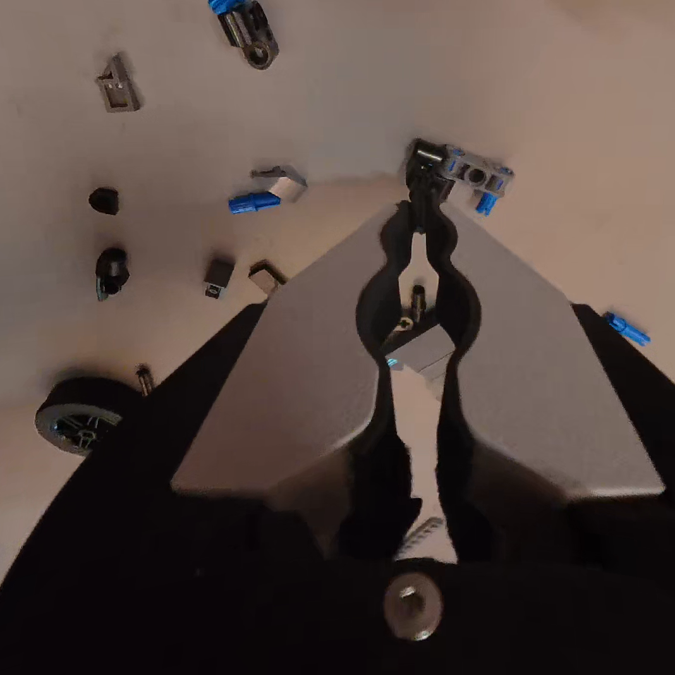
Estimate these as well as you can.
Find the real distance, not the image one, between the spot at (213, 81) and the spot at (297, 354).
Approx. 0.098 m.
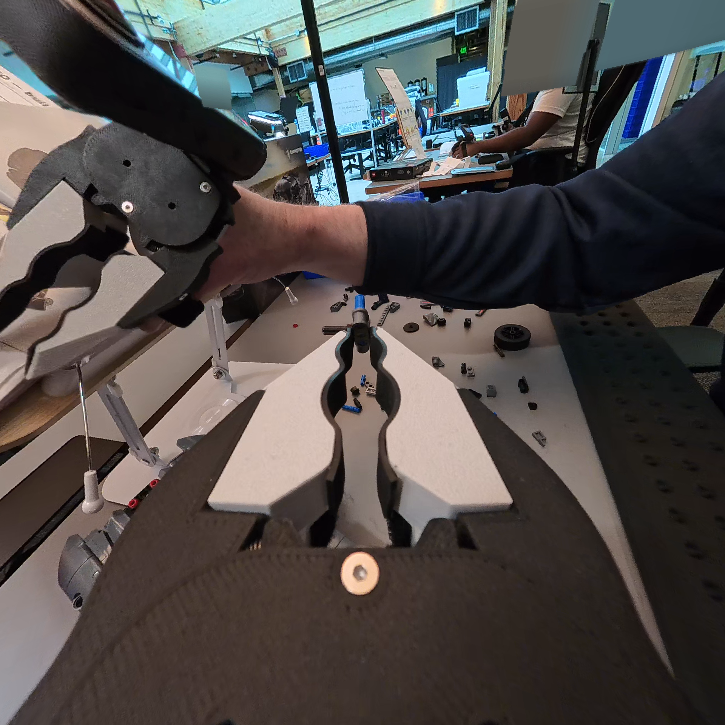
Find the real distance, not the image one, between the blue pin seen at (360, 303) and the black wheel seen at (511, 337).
Approx. 0.310 m.
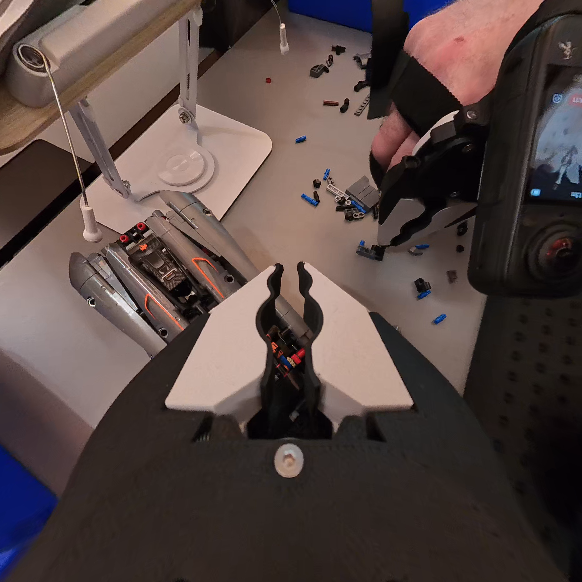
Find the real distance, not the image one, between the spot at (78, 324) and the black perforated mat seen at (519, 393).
Approx. 0.440 m.
